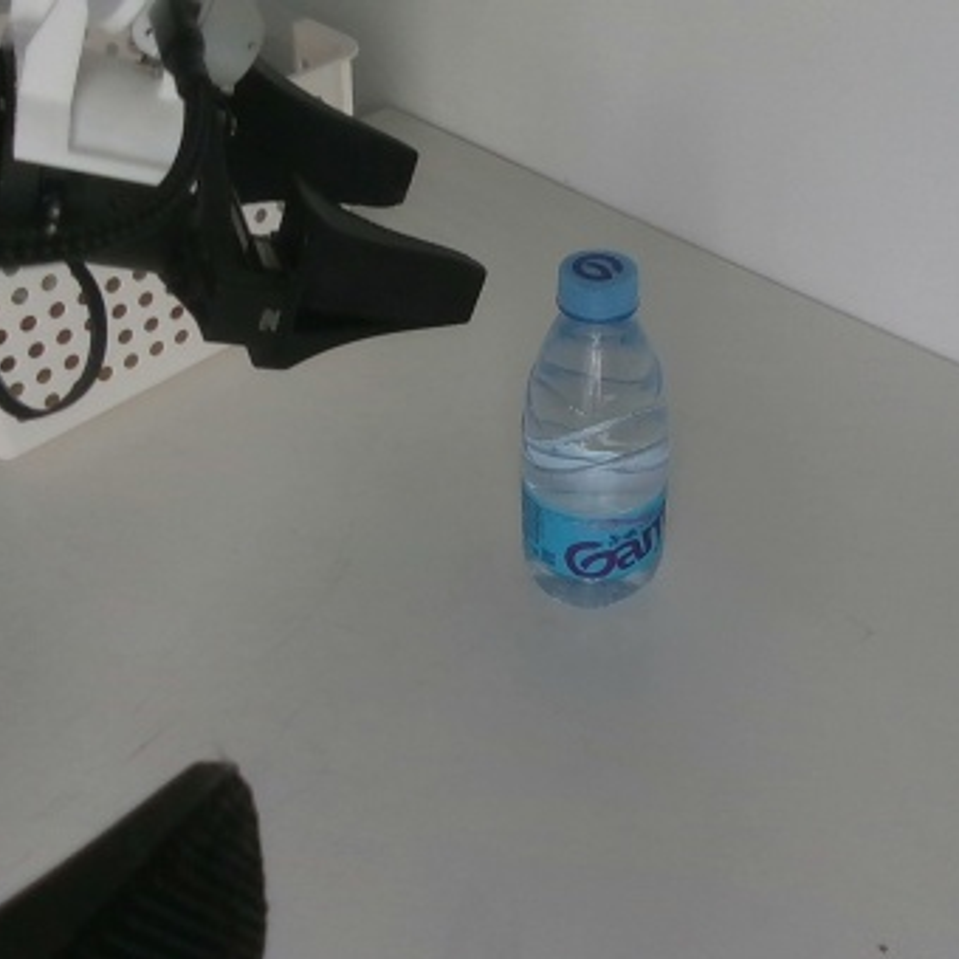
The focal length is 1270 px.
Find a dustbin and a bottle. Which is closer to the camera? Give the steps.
Dustbin: pixel (23, 368), depth ≈ 62.0 cm
Bottle: pixel (596, 424), depth ≈ 51.3 cm
Comparison: 51.3 < 62.0
Answer: bottle
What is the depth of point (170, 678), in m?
0.56
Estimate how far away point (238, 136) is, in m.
0.42
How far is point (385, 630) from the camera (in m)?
0.58
